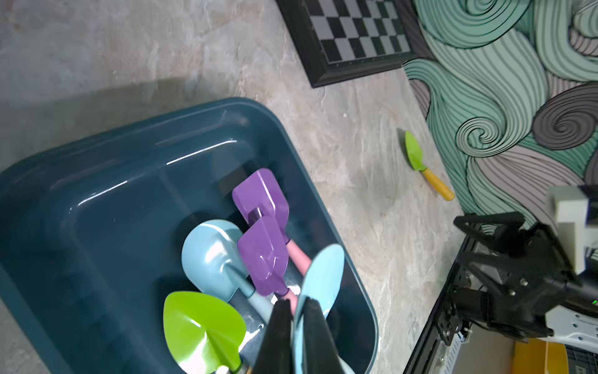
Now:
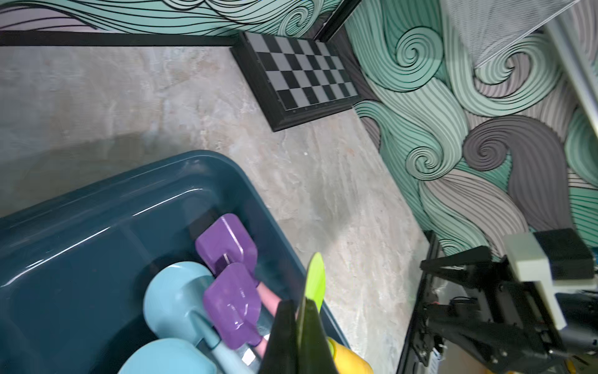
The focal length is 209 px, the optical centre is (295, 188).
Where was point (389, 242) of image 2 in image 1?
[425, 219]
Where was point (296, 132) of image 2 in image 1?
[336, 91]
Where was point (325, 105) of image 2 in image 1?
[372, 60]
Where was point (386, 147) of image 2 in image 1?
[434, 116]
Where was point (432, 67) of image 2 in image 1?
[513, 14]
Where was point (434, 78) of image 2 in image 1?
[513, 29]
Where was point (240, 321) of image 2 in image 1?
[269, 273]
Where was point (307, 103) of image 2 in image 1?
[353, 56]
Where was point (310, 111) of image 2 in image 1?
[355, 66]
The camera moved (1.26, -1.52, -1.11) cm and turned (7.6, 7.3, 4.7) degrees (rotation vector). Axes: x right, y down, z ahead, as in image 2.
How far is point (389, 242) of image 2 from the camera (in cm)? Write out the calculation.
Same point in image 1: (425, 219)
Lens distortion: small
With the camera's turn undone = (425, 219) rotated by (-7.6, -7.3, -4.7) degrees = (396, 236)
Parallax in x = 396 - 389 = 7 px, too small to triangulate
Depth: about 54.5 cm
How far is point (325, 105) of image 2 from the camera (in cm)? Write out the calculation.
Same point in image 1: (372, 60)
Lens distortion: small, but non-square pixels can throw off triangulation
Depth: about 48.8 cm
